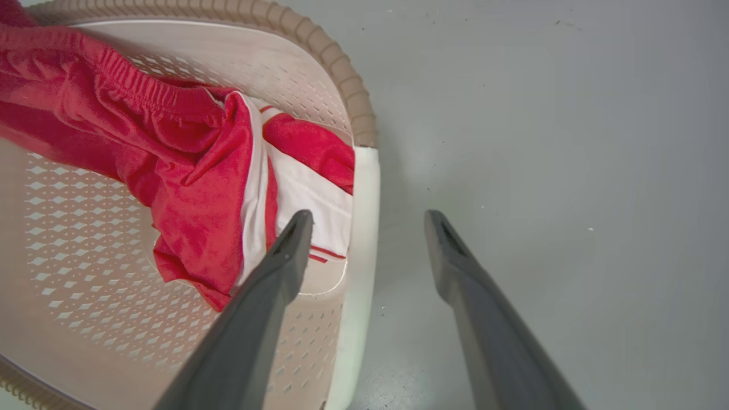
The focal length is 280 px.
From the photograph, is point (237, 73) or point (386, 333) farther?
point (386, 333)

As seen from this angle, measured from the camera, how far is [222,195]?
236mm

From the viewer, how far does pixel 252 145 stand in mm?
224

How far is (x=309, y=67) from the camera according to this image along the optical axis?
0.162 meters

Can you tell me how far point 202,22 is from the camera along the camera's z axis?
15.4 centimetres

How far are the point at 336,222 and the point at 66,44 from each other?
0.678 feet

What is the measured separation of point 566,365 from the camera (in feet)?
0.805

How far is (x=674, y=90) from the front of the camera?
8.76 inches

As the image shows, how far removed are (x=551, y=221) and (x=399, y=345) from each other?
0.186 metres

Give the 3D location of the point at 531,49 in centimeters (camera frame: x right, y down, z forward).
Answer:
(15.0, -13.3, 24.3)

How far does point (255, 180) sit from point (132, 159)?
114mm

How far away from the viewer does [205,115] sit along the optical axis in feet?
0.728

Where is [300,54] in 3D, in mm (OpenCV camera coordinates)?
(-33, -80, 154)

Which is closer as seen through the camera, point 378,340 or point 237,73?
point 237,73

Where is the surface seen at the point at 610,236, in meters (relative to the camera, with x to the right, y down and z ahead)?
(0.218, 0.031, 0.239)

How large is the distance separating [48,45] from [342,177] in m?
0.203

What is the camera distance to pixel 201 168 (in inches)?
9.10

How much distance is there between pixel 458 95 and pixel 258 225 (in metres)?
0.212

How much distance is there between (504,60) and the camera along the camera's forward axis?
24.7cm

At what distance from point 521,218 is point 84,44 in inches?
13.54
